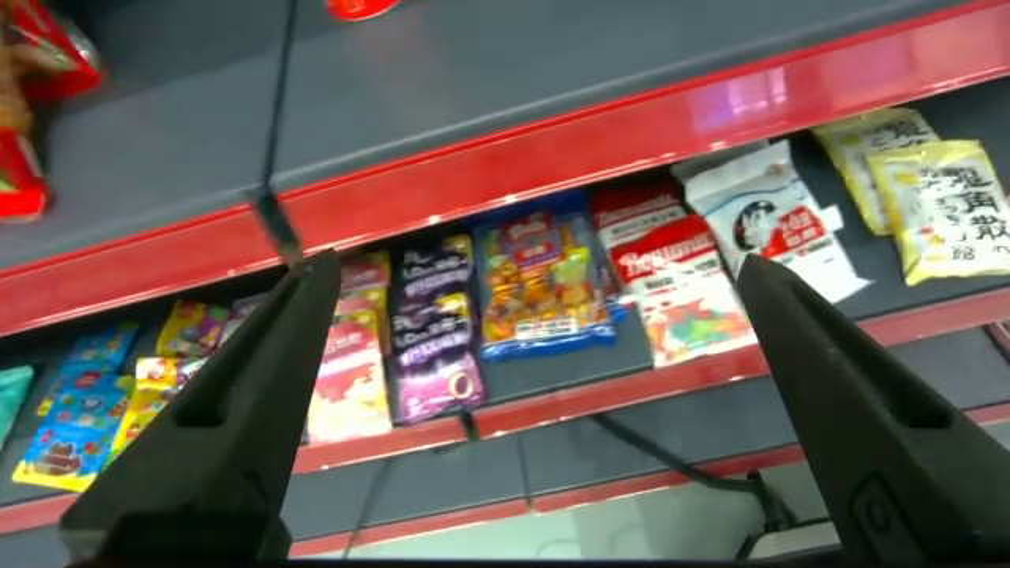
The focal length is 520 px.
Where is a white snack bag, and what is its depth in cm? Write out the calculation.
Position in the image: (751, 198)
Edges: (728, 261), (819, 208)
Apparent size = √((819 - 728)² + (261 - 208)²) = 105 px
True size ≈ 12.6 cm
Distance from the camera = focal length · true size / apparent size = 520 · 12.6 / 105 = 62.4 cm
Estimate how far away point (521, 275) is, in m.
0.669
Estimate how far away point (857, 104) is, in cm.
26.6
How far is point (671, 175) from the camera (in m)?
0.726
